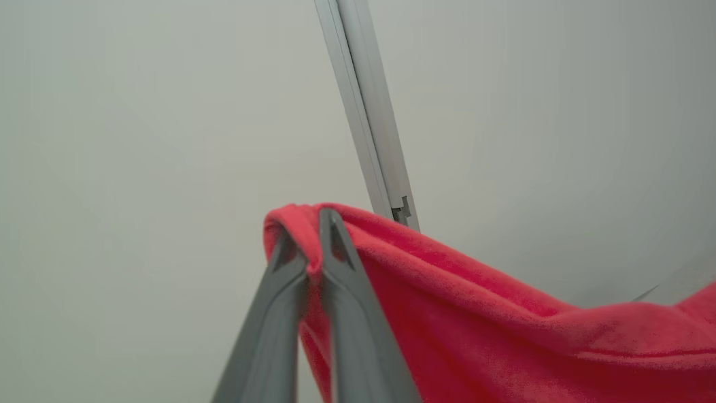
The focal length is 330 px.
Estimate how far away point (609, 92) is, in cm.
53.7
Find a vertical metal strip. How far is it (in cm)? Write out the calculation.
Pixel: (364, 111)
Opposite edges: (342, 101), (388, 89)
Size in pixels = sqrt((388 - 342)**2 + (101 - 89)**2) = 48 px
Real size ~ 6.6 cm
Distance = focal length * real size / size in pixels = 330 * 6.6 / 48 = 45.4 cm
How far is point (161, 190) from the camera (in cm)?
39.3
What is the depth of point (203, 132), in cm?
39.4
